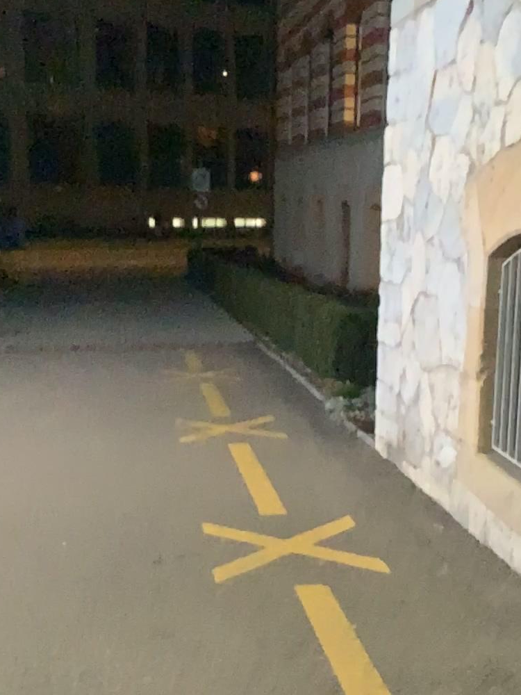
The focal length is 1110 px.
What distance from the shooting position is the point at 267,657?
4.01 m

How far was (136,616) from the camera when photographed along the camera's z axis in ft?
14.7

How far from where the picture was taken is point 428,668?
12.7ft

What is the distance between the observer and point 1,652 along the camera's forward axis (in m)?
4.08
